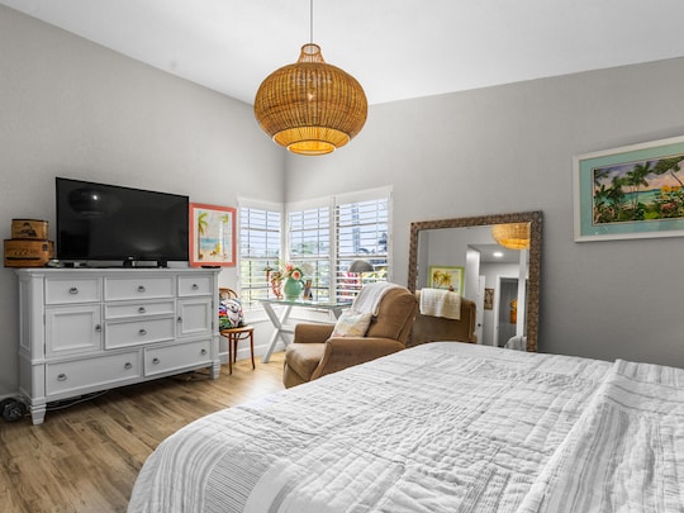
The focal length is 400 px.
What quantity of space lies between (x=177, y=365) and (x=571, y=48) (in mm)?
4044

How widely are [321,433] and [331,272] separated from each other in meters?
3.64

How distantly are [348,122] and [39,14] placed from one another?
284 centimetres

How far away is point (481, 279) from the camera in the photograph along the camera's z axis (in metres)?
3.56

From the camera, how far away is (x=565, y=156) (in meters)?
3.22

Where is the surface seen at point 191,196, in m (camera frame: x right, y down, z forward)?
(-1.60, -0.63, 4.19)

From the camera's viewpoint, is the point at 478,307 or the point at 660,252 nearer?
the point at 660,252

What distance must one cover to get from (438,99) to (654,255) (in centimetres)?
226

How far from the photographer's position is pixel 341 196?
464 centimetres

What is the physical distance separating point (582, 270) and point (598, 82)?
56.7 inches

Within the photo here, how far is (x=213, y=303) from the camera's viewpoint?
3856mm

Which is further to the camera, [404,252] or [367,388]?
[404,252]

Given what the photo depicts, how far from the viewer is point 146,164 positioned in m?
3.81

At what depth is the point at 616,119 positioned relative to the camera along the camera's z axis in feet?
9.88

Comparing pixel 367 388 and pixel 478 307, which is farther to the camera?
pixel 478 307

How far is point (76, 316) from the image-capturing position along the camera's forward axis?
2914 millimetres

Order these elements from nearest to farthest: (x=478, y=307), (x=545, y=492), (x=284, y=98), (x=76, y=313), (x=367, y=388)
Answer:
(x=545, y=492) → (x=367, y=388) → (x=284, y=98) → (x=76, y=313) → (x=478, y=307)

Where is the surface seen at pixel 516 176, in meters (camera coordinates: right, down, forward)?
(1.50, -0.69, 3.46)

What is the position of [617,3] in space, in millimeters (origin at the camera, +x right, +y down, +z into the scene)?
(1661, -1528, 2434)

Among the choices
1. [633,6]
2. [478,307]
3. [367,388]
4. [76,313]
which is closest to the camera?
[367,388]

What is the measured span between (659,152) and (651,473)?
273 centimetres

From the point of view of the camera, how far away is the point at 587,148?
123 inches

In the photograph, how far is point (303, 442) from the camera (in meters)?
1.07
